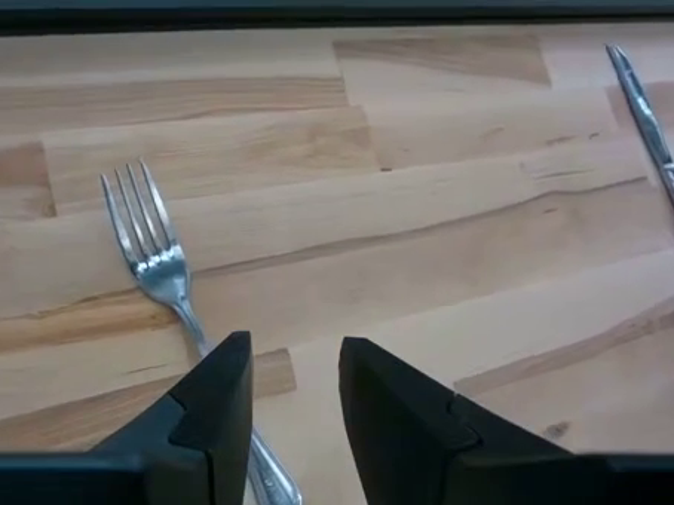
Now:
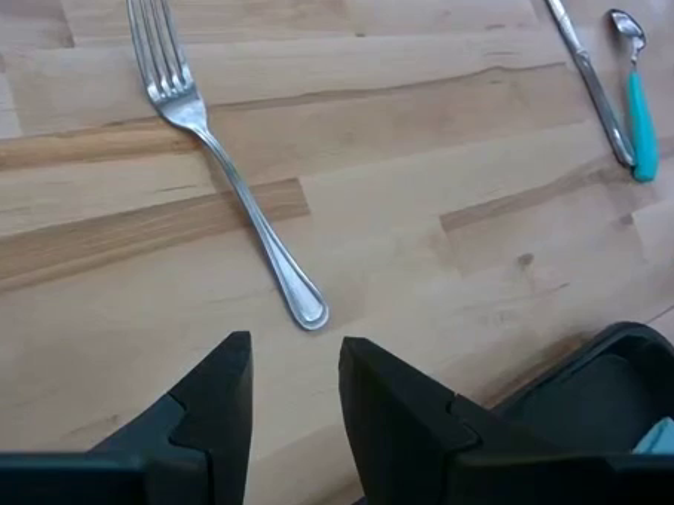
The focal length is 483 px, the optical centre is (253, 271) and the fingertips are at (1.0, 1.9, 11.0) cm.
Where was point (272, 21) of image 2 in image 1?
[281, 162]
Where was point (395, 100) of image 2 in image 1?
[418, 244]
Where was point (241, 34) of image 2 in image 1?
[242, 182]
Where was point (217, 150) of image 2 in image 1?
[197, 323]
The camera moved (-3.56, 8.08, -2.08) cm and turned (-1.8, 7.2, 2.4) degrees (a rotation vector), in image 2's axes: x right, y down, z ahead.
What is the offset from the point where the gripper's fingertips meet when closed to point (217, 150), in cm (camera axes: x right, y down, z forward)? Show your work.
In image 1: (197, 323)
Lens distortion: small
With the camera's turn undone = (197, 323) rotated by (1.8, -7.2, -2.4) degrees = (137, 312)
Disparity in y = 312 - 150 = 162 px
Pixels from centre = 312 - 271 = 41 px
Depth = (focal length * move down - pixels from centre * move ahead) / disparity = (483 * 8.08 - 41 * (-2.08)) / 162 = (3902.64 - (-85.28)) / 162 = 3987.92 / 162 = 24.6 cm
Right of the camera = (x - centre x) * depth / focal length = (217 - 253) * 24.6 / 483 = -1.8 cm
Down from the camera = (y - centre y) * depth / focal length = (150 - 271) * 24.6 / 483 = -6.2 cm
From the fingertips = (right, down, depth) - fingertips = (-1.8, -6.2, 24.6) - (1.0, 1.9, 11.0) = (-2.8, -8.1, 13.6) cm
Between the fingers? no
